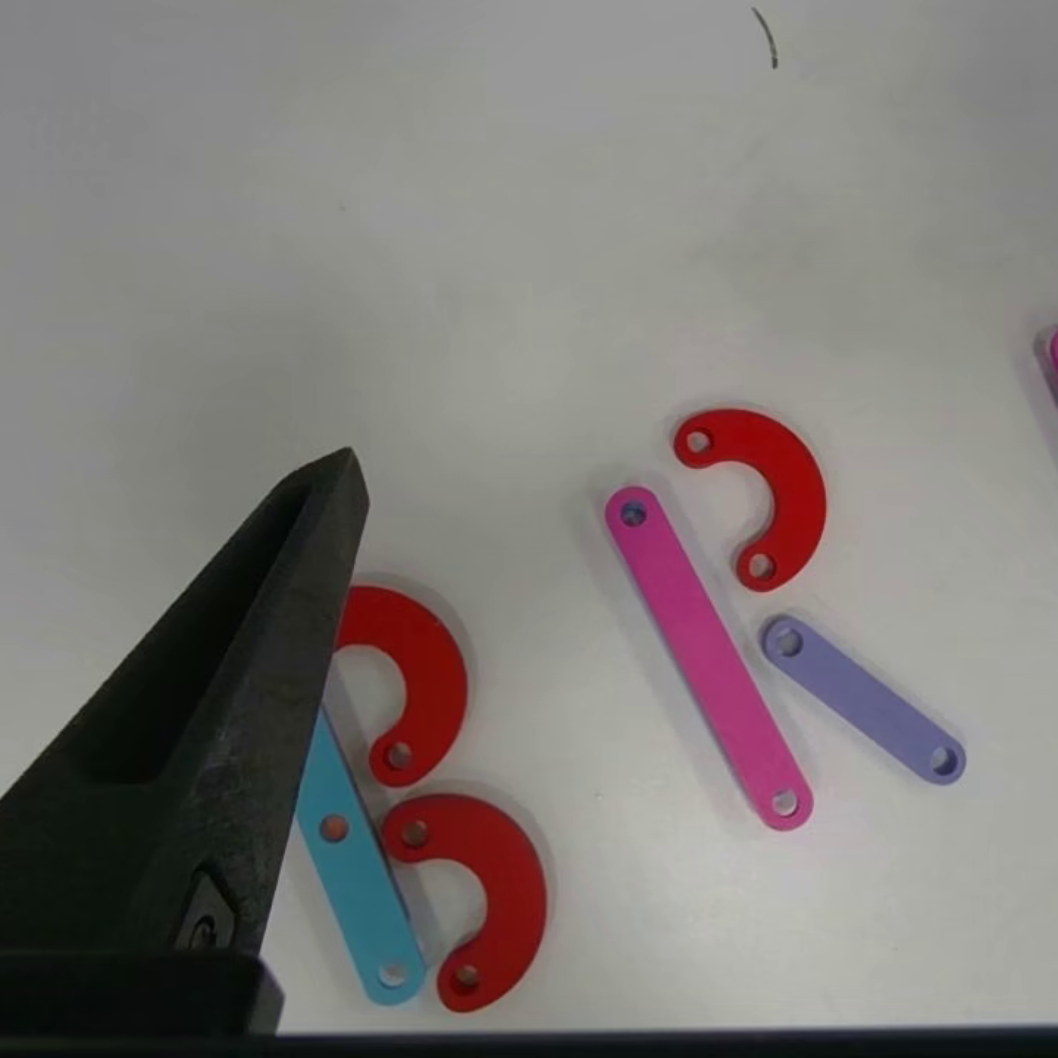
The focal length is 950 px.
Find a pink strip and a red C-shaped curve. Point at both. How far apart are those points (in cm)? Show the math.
Pink strip: pixel (657, 563), depth ≈ 33.2 cm
Red C-shaped curve: pixel (390, 626), depth ≈ 32.5 cm
Offset in the image plane ≈ 9.4 cm
Depth offset = 33.2 - 32.5 = 0.7 cm
Distance = √(offset in the image plane² + depth offset²) = √(9.4² + 0.7²) = 9.4 cm
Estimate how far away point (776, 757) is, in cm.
32.9
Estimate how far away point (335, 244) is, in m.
0.35
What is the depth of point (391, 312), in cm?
34.6
